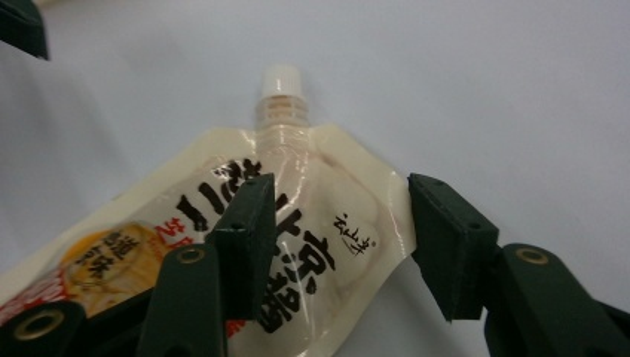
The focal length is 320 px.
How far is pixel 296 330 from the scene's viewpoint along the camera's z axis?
9.9 cm

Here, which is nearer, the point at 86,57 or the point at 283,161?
the point at 283,161

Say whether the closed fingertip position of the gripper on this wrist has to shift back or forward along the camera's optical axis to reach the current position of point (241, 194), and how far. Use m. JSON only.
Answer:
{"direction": "back", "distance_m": 0.026}

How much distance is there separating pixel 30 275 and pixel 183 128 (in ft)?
0.24

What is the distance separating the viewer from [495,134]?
13.3 cm

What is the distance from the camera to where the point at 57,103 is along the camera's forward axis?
150 mm

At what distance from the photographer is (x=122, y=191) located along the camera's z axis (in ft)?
0.42

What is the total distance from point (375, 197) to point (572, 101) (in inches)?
4.35

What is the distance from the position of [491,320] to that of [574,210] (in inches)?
3.10

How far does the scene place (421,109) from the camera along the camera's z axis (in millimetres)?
140

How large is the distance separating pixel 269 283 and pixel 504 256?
63mm

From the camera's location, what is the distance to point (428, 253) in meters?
0.08

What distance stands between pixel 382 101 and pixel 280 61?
0.05 m

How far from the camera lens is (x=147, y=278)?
0.10 m

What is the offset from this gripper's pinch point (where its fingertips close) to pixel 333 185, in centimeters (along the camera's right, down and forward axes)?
(-0.2, -0.4, 0.1)

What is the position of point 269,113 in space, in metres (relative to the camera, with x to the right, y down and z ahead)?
(-0.018, -0.025, 0.127)

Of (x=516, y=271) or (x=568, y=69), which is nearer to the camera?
(x=516, y=271)

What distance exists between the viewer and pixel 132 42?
0.17 m

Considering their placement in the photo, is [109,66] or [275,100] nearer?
[275,100]

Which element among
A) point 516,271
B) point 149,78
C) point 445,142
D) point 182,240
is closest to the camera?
point 516,271

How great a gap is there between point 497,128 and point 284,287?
107mm

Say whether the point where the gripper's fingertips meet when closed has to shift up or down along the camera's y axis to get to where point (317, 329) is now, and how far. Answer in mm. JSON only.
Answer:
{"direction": "down", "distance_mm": 40}

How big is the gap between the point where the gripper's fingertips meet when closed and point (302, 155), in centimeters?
2.3

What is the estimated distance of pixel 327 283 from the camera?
0.342 feet

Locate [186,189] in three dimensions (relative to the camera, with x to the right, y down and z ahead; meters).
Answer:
(-0.048, 0.004, 0.120)

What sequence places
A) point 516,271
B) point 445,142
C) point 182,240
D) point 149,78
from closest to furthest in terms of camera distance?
point 516,271 → point 182,240 → point 445,142 → point 149,78

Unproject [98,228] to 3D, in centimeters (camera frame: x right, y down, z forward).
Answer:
(-7.8, 1.8, 11.5)
